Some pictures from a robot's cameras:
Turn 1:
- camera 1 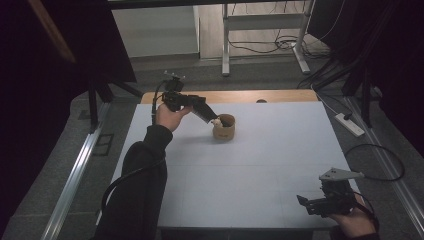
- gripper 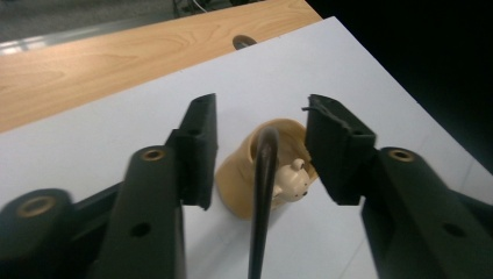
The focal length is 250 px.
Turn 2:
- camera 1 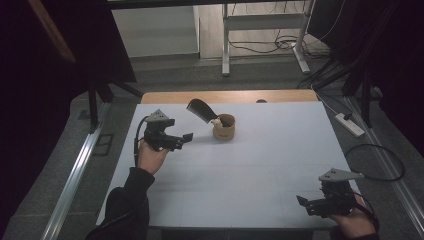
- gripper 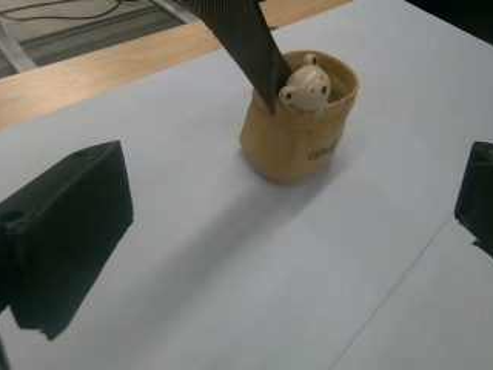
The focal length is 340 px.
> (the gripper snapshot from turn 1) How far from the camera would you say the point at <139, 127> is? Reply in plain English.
260 millimetres from the camera.
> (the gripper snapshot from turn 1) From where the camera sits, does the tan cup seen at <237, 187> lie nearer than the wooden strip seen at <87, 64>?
yep
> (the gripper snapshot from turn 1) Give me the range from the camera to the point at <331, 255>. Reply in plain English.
I'd estimate 274 millimetres.
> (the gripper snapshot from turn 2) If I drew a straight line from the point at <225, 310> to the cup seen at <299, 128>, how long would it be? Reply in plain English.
I'd say 128 millimetres.
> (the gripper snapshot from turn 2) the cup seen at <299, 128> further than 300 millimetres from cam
nope
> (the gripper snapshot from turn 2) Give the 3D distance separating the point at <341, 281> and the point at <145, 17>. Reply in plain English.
I'd say 1780 millimetres.
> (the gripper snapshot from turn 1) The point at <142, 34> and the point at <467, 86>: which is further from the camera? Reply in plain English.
The point at <467, 86>.
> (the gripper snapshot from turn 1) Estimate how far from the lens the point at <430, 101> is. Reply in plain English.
Depth: 852 millimetres.
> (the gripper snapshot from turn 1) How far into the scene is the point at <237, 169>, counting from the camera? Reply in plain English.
Estimated at 215 millimetres.
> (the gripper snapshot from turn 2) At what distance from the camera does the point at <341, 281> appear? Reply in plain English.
Close to 227 millimetres.
